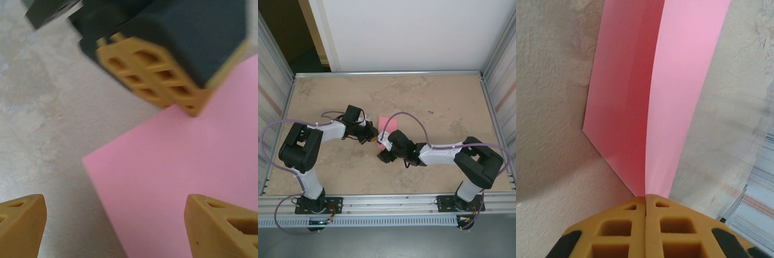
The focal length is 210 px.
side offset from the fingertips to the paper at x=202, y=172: 4.9 centimeters right
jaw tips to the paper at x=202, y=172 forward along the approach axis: 2.8 centimeters
